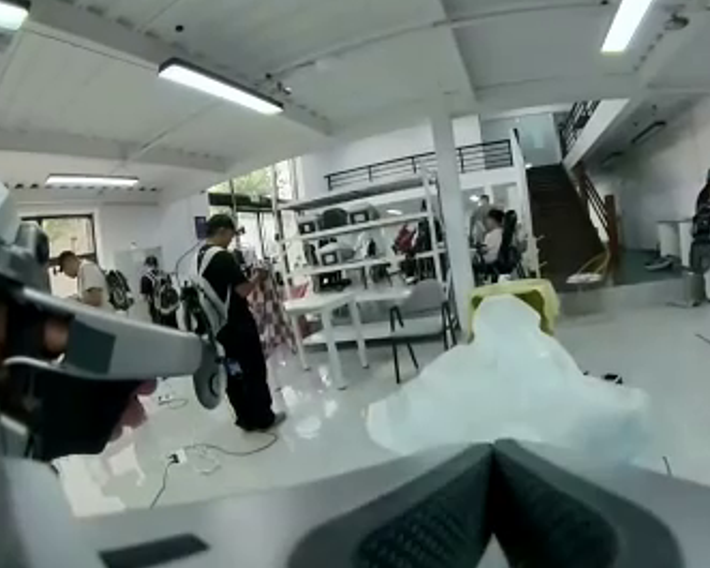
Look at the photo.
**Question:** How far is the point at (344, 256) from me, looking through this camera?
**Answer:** 3.861 meters or so.

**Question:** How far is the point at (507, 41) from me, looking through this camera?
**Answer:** 2.273 meters or so.

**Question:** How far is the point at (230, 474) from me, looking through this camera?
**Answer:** 1.890 meters or so.

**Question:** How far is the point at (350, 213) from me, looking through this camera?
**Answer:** 3.804 meters or so.

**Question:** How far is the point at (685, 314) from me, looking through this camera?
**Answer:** 2.052 meters or so.

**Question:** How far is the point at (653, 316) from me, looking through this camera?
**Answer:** 2.286 meters or so.

